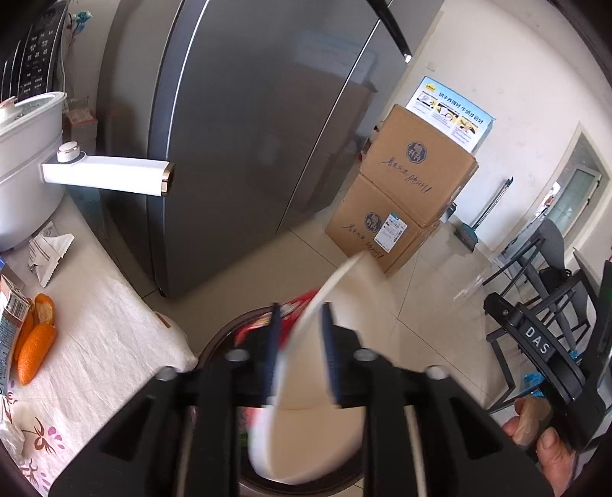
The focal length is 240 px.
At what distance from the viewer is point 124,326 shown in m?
0.18

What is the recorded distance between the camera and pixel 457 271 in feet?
4.43

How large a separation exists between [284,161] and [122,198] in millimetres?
402

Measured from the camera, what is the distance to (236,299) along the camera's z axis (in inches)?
24.30

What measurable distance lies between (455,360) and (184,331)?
1.01 meters

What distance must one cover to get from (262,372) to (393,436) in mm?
49

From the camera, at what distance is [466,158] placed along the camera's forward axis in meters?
0.54

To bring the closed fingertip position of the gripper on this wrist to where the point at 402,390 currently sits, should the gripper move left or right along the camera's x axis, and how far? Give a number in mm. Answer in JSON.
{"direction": "right", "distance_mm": 32}

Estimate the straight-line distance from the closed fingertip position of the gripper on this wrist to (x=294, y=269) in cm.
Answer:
65.0

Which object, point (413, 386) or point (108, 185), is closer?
point (413, 386)

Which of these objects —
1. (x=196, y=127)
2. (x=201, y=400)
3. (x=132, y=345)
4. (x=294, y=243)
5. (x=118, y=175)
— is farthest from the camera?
(x=294, y=243)

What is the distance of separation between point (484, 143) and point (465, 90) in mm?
563

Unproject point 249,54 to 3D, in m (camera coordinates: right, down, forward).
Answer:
(-0.070, -0.269, 0.228)

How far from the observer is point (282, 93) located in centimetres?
34.0

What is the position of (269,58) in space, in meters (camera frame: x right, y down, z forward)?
(-0.047, -0.287, 0.257)

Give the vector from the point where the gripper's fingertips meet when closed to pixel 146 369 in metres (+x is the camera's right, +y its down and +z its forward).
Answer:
(-0.147, 0.076, 0.038)

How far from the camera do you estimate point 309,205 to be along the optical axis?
855 millimetres

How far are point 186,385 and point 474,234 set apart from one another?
2.44 meters

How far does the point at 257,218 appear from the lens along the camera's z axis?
1.969 feet

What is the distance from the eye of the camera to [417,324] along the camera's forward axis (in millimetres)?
831

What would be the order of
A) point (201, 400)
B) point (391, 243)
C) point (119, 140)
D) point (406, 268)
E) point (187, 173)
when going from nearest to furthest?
point (201, 400), point (187, 173), point (119, 140), point (391, 243), point (406, 268)

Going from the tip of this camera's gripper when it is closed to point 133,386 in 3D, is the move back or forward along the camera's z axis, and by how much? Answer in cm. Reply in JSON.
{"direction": "forward", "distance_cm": 2.0}

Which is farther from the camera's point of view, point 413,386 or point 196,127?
point 196,127

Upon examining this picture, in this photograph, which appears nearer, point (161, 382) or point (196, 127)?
point (161, 382)

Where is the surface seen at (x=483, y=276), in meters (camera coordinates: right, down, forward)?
(1.531, 0.195, 1.544)

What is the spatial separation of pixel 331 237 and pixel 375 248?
209 mm

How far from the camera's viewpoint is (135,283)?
0.51m
